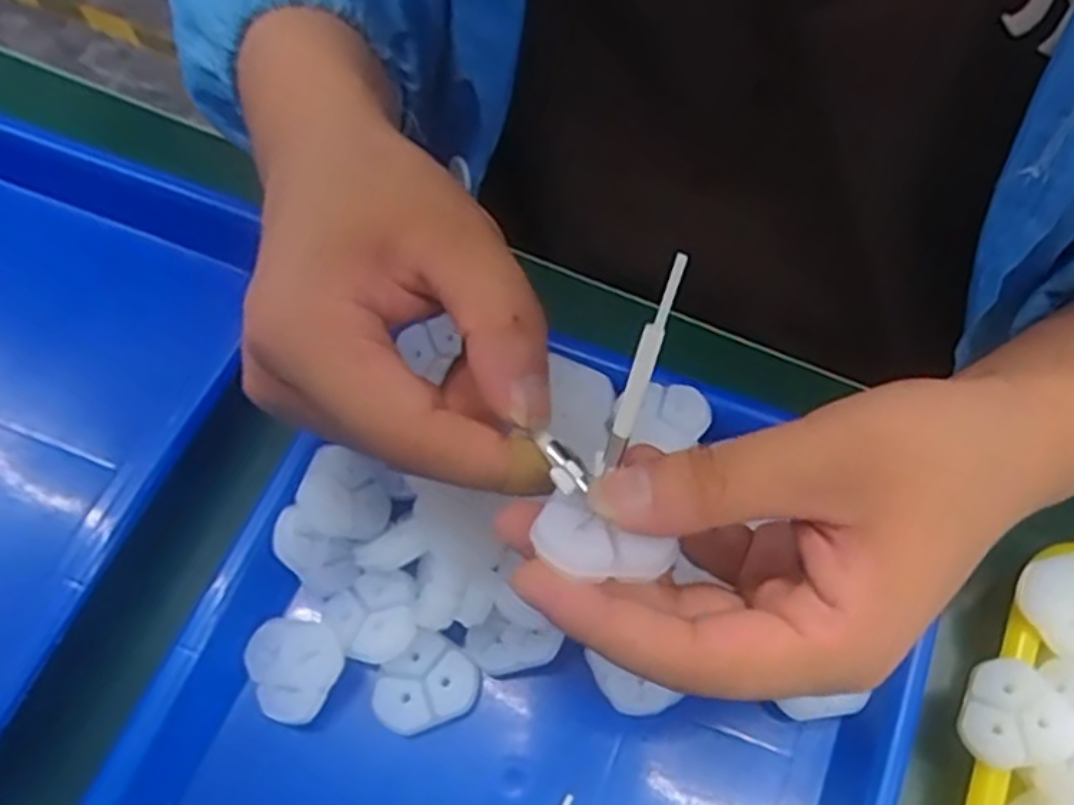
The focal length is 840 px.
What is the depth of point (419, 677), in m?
0.30
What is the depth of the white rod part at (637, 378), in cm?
20.6
